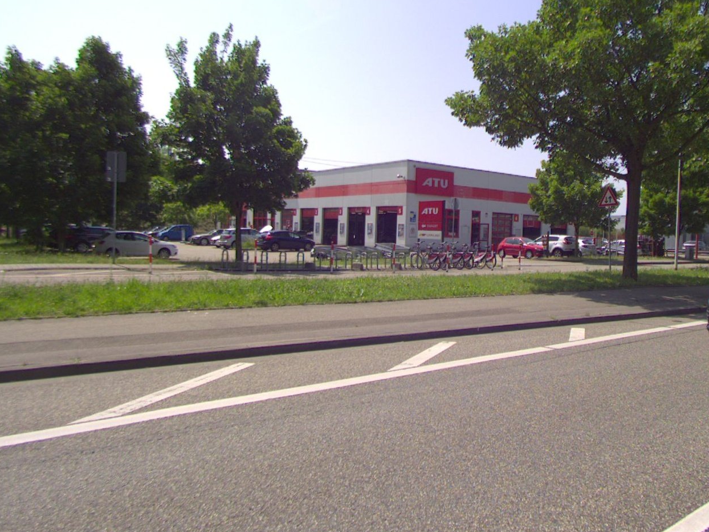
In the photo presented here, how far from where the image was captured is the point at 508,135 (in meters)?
16.4

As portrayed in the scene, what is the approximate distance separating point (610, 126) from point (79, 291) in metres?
14.7

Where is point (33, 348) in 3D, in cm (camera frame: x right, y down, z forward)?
(-391, 96, 744)

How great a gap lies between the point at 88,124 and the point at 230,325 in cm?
1890

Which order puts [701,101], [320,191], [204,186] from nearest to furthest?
[701,101] → [204,186] → [320,191]

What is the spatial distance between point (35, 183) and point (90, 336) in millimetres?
18468

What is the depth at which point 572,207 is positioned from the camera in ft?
110

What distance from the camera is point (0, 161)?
22.6m

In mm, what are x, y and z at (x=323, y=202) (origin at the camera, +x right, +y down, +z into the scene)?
(-2886, -5944, 55223)

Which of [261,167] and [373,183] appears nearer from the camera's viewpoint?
[261,167]

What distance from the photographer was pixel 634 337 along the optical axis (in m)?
8.88

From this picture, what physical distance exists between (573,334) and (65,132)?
71.7ft

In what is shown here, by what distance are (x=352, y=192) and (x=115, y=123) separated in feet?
90.9

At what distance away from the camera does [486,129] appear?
17441mm

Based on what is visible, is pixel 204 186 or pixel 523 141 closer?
pixel 523 141

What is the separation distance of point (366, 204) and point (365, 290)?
121 feet

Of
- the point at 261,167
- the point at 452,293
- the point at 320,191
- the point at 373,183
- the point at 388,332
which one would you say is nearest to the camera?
the point at 388,332

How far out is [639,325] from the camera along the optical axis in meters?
10.3

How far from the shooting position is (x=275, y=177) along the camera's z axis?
829 inches

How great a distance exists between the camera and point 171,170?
21324 millimetres

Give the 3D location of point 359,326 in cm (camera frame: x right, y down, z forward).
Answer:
(11, 95, 934)

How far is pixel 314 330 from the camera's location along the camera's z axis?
29.3 ft

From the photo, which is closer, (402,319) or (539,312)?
(402,319)
